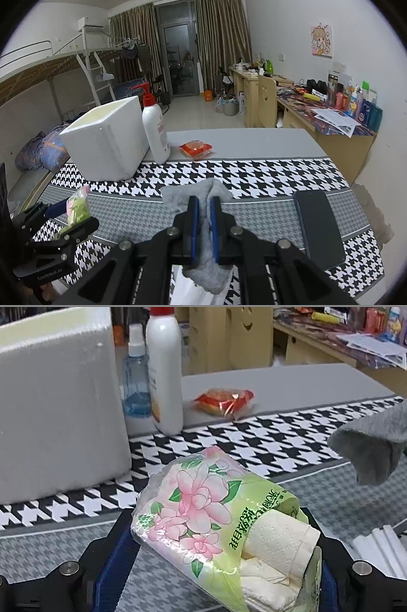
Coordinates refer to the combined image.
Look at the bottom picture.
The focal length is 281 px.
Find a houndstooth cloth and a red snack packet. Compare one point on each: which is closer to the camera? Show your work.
Houndstooth cloth: at (259, 440), depth ≈ 35.1 cm
Red snack packet: at (224, 400), depth ≈ 38.8 cm
Compare the depths: 35.1 < 38.8
Closer to the camera: houndstooth cloth
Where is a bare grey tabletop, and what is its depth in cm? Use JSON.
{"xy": [303, 381], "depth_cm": 51.1}
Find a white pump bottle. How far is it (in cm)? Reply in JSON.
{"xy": [165, 363], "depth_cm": 30.0}
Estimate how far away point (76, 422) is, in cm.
22.3
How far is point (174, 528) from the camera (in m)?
0.098
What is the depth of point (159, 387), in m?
0.317
